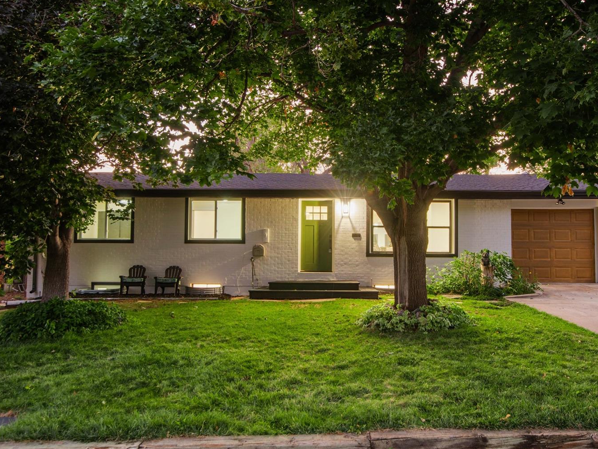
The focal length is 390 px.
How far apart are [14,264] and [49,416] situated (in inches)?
144

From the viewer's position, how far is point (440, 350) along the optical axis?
526cm

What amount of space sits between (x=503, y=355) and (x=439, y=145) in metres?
2.85

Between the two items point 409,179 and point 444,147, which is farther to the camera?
point 409,179

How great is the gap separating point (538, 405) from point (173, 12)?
5660 mm

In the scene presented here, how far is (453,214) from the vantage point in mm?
11619

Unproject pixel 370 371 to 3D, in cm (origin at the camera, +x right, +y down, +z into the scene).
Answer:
(84, 172, 454)

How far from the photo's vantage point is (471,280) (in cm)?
1013

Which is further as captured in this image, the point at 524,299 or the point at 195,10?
the point at 524,299

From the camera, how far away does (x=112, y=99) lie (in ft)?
16.8

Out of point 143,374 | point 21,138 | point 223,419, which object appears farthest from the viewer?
point 21,138

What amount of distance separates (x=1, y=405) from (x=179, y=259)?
798cm

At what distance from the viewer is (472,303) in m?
8.61

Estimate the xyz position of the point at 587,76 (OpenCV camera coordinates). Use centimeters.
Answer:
(281, -144, 374)

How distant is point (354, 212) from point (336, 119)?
6.32 metres

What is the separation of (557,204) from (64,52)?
42.0 feet

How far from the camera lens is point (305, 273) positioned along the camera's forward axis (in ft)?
38.4

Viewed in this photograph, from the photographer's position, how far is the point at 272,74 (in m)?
6.46

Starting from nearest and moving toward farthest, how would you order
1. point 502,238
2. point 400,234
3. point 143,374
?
point 143,374 < point 400,234 < point 502,238

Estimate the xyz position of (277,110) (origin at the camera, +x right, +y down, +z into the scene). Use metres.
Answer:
(-0.45, -2.40, 8.36)

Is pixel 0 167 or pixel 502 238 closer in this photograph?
pixel 0 167

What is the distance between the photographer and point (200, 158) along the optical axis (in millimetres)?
4368

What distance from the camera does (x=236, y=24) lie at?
16.7 feet
